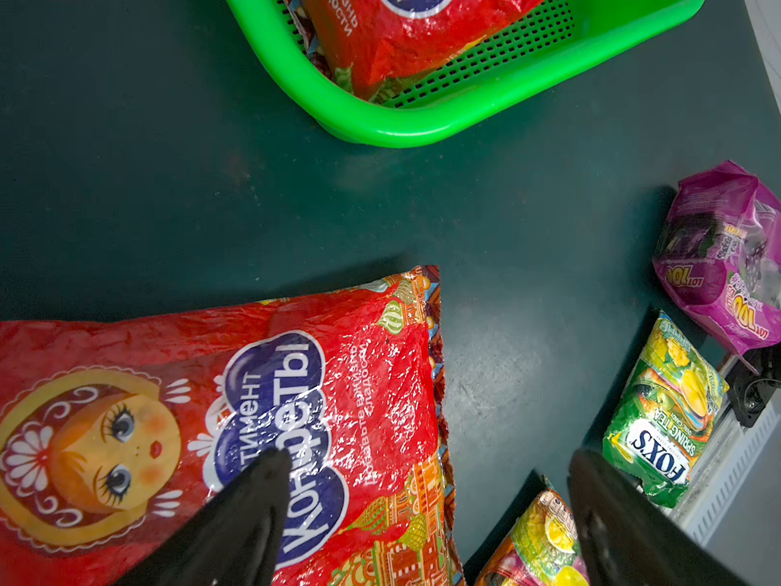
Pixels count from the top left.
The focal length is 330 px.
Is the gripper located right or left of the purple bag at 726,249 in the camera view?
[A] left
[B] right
[A]
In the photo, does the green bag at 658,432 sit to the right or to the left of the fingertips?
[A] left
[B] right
[B]
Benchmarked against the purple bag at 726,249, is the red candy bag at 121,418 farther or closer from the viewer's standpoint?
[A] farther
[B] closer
[B]
